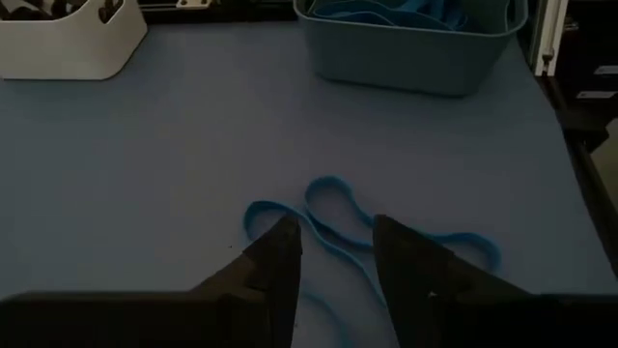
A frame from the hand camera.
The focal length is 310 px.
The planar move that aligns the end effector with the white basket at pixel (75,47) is twenty-eight centimetres left and seven centimetres up.
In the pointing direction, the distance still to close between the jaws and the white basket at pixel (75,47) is twenty-eight centimetres.
